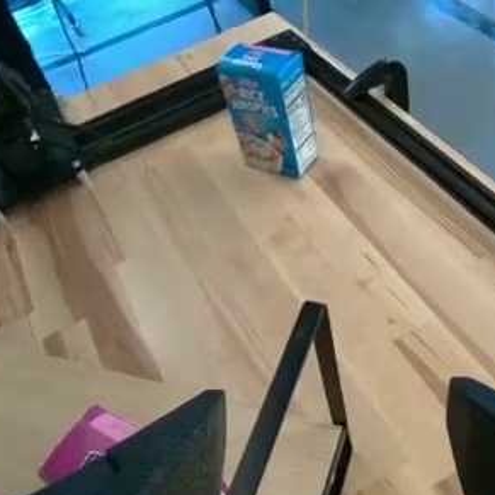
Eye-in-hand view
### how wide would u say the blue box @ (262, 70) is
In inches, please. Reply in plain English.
That'd be about 3.2 inches.

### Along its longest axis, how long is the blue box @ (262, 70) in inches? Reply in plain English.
around 4.9 inches

